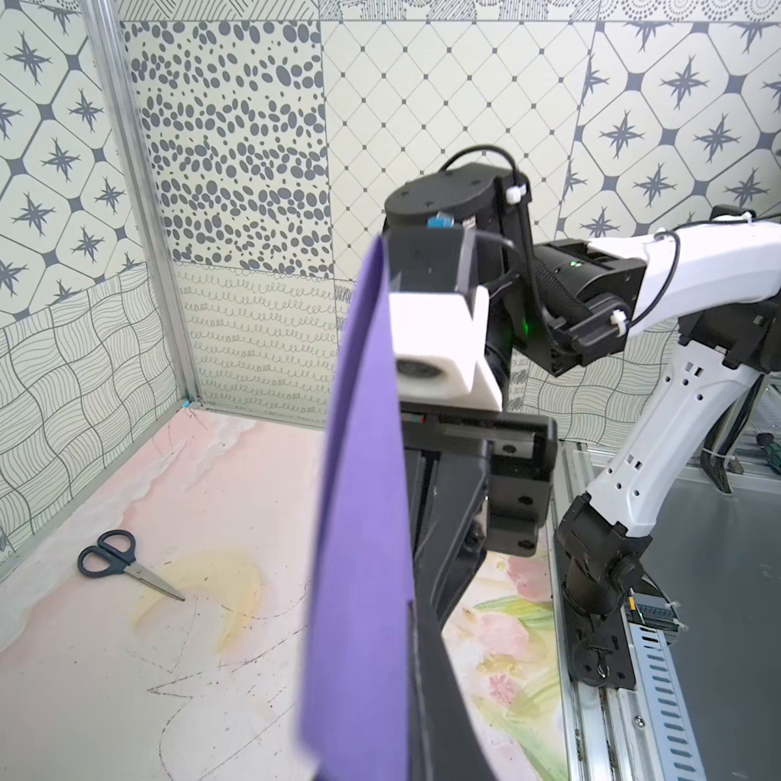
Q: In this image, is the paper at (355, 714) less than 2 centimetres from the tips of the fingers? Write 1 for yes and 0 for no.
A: 0
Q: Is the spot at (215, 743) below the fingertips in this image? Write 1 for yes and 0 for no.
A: 1
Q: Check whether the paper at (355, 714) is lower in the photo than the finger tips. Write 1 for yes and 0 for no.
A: 1
